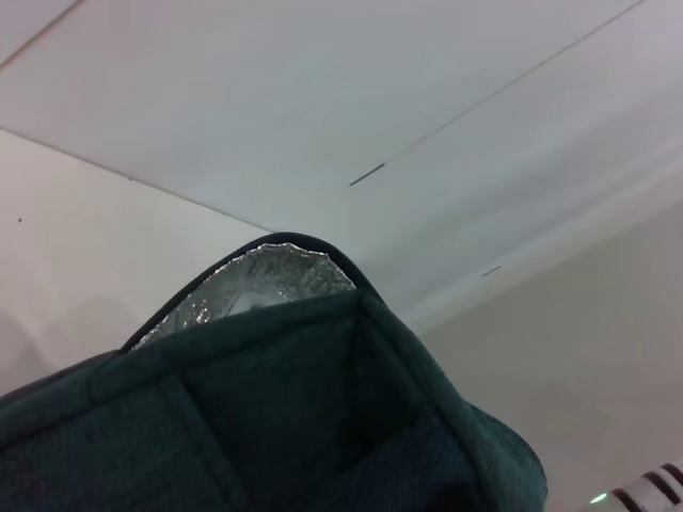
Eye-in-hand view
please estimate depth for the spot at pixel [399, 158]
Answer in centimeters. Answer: 65.3 cm from the camera.
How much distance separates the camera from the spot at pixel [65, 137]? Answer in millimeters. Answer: The camera is 430 mm from the spot at pixel [65, 137].
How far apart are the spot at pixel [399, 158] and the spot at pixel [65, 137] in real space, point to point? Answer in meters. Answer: Straight line: 0.330 m.
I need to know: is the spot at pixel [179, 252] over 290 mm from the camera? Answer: Yes
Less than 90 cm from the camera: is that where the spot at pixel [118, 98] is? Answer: Yes
